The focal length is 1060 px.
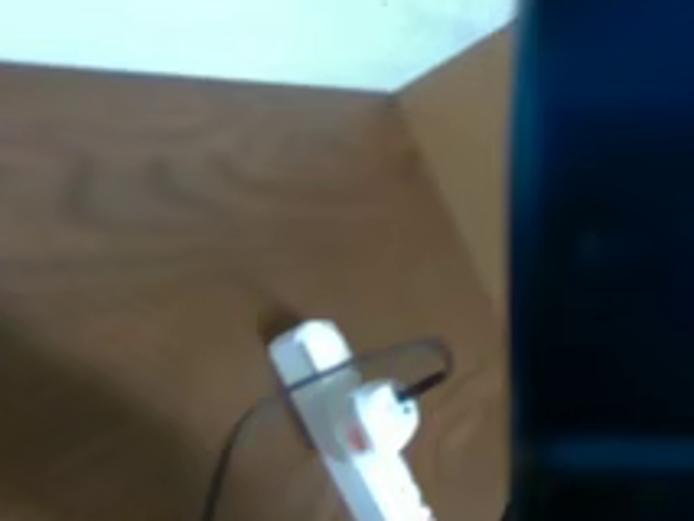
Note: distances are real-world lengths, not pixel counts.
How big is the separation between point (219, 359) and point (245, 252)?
109mm

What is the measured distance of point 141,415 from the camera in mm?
637

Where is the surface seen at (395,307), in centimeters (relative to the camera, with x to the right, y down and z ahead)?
(4.7, 4.2, 95.8)

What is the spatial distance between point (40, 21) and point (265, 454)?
29.0 centimetres

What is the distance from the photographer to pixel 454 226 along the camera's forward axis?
3.793 feet

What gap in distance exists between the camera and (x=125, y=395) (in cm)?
63.2

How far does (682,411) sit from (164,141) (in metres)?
0.75

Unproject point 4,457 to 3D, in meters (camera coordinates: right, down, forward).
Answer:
(-0.155, 0.093, 0.551)

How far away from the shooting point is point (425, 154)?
117.1 cm

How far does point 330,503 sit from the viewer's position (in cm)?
73.9

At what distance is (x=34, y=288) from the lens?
0.62 meters

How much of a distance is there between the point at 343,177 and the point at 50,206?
374mm

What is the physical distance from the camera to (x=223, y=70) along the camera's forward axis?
86.2 centimetres

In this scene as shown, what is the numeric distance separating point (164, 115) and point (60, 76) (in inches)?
3.62

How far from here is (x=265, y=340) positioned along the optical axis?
769mm

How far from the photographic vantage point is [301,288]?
838 mm

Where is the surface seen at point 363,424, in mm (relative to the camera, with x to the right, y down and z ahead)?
(14, 109, 724)
